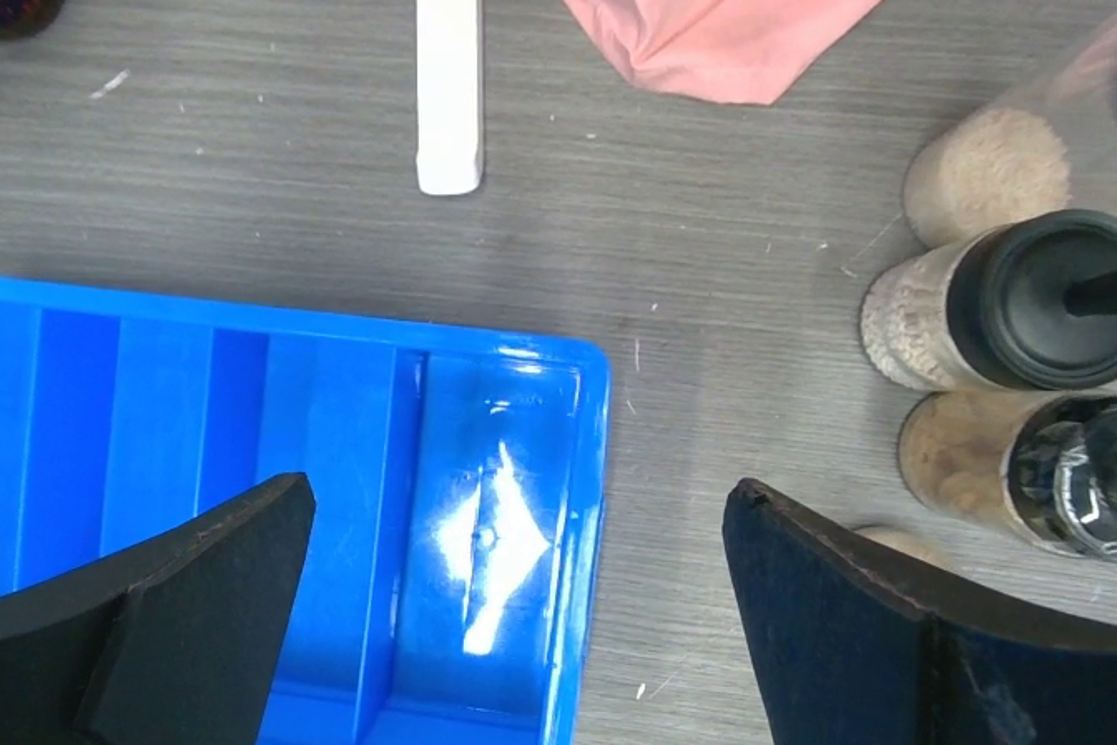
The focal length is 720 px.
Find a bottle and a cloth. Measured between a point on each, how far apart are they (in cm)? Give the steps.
Bottle: pixel (1079, 471), depth ≈ 24.0 cm
Cloth: pixel (707, 47), depth ≈ 33.7 cm
Difference across the image ≈ 21.6 cm
Depth difference = 33.7 - 24.0 = 9.7 cm
Straight-line distance = √(difference across the image² + depth difference²) = √(21.6² + 9.7²) = 23.7 cm
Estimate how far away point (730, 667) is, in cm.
36.2
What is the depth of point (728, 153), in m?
0.355
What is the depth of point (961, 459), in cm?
29.8
